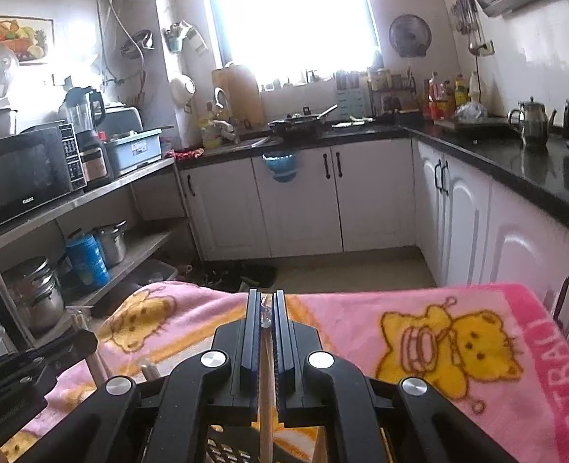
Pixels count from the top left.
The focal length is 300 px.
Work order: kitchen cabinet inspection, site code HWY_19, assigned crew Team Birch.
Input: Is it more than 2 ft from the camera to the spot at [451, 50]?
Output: yes
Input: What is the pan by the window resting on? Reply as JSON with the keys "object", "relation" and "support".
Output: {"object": "pan", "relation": "on", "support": "black countertop"}
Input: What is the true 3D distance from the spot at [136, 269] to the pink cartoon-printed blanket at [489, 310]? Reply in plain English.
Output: 4.6 ft
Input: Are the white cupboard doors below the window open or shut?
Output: They are shut.
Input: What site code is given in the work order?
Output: The site code in the work order is HWY_19.
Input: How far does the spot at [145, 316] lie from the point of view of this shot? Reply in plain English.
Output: Looks like 1.7 ft.
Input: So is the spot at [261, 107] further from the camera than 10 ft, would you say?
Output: no
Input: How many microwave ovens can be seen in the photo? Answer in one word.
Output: One
